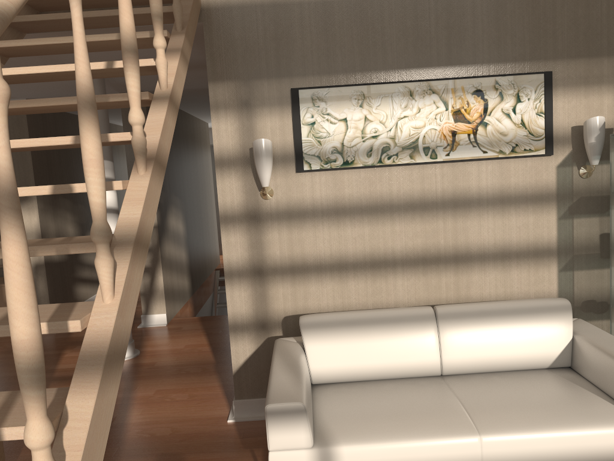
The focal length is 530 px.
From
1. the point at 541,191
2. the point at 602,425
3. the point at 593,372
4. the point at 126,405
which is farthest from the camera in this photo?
the point at 126,405

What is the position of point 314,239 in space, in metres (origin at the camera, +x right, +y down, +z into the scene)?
(0.05, 0.05, 3.22)

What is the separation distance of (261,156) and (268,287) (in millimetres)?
802

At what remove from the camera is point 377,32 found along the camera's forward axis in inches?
122

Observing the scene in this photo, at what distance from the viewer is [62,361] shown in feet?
15.3

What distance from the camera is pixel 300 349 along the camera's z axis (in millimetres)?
2823

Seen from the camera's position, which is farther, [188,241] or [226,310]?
[226,310]

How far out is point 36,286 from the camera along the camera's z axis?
18.1 ft

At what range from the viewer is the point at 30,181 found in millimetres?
5401

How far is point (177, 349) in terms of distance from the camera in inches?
187

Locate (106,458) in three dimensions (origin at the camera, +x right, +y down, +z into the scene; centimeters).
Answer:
(-112, 127, 296)

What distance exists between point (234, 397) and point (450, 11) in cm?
267

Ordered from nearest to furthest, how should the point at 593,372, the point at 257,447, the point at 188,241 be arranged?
the point at 593,372
the point at 257,447
the point at 188,241

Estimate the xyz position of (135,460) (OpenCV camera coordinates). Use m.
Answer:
(-0.94, 1.26, 2.92)

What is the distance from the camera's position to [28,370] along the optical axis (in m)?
0.99

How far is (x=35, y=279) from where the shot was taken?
5519 millimetres

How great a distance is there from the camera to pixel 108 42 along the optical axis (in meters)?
2.50

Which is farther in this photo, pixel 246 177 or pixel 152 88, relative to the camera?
pixel 152 88

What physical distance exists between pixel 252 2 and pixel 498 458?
266 cm

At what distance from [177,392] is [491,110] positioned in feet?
9.25

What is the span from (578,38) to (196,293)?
17.9ft

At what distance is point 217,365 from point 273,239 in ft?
5.19

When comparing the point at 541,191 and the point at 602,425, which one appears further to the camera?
the point at 541,191
